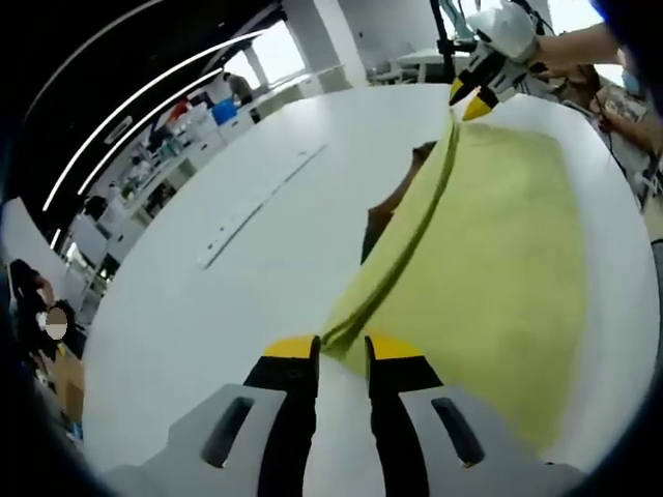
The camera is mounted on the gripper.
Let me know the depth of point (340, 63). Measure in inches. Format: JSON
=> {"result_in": 111.2}
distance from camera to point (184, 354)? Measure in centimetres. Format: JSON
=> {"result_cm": 18.7}
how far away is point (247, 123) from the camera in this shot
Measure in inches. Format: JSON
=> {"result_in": 75.2}
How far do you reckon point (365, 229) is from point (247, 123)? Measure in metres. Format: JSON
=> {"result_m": 2.329}
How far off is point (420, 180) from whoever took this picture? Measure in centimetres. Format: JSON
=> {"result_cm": 22.2}
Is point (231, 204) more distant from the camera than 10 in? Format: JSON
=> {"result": true}
